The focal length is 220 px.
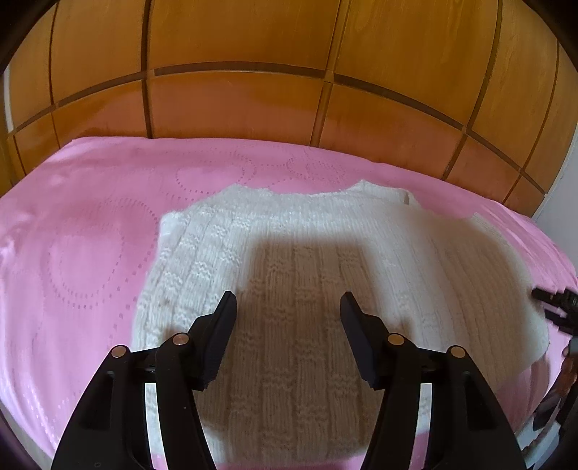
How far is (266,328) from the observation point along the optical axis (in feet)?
0.42

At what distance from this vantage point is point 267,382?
0.347 feet

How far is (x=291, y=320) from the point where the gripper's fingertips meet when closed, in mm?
15

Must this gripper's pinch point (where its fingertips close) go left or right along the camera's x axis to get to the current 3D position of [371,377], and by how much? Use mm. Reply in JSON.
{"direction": "right", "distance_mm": 31}

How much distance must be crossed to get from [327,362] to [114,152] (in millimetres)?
503

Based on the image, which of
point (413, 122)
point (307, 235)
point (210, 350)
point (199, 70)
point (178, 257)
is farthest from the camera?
point (413, 122)

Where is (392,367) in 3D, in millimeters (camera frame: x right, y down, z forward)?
(38, 45, 65)

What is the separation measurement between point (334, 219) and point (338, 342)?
11.7cm

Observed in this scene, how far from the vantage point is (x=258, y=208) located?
208 millimetres

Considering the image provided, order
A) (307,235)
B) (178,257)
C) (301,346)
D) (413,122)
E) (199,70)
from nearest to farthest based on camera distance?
(301,346) < (178,257) < (307,235) < (199,70) < (413,122)

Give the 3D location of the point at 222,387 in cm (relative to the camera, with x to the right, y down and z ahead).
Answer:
(-3.5, 7.8, 10.0)

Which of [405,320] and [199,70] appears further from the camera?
[199,70]

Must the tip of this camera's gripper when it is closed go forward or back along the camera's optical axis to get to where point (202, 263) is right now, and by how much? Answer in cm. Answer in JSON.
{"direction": "forward", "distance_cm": 2.5}

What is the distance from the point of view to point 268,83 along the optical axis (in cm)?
34.5

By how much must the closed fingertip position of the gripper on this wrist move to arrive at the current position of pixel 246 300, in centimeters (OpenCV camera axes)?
(-2.7, 0.3, 1.0)

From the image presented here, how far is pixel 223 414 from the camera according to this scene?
3.50 inches

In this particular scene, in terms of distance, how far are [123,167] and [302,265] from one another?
14.08 inches

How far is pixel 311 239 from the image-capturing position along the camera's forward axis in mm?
187

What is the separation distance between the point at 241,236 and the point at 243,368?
103mm

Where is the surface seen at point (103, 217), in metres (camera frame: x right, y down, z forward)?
(-0.232, -0.032, 0.211)

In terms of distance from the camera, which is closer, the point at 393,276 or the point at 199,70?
the point at 393,276

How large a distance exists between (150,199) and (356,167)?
0.36 m

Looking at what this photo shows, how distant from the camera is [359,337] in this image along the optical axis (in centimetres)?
8.9

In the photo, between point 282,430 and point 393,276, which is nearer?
point 282,430

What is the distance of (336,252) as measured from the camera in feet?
0.59

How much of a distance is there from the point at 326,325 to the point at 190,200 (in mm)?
214

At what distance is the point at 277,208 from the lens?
0.21m
